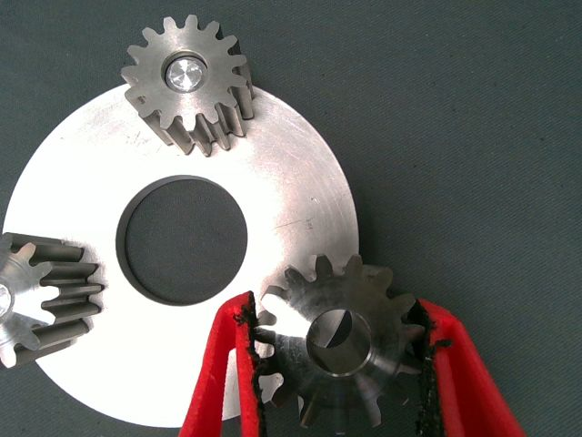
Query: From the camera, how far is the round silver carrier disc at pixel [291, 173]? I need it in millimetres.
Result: Looks like 140 mm.
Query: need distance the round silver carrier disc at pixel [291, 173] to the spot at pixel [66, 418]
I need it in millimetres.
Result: Close to 124 mm.
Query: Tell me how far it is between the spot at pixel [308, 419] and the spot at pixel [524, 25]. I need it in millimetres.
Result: Somewhere around 189 mm.
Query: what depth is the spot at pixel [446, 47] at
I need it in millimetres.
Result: The spot at pixel [446, 47] sits about 158 mm away.
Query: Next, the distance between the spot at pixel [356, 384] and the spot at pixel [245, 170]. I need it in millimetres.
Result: Roughly 89 mm in a straight line.
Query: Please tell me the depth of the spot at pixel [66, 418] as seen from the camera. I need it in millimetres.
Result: Roughly 129 mm.
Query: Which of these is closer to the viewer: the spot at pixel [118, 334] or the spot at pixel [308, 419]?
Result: The spot at pixel [308, 419] is in front.
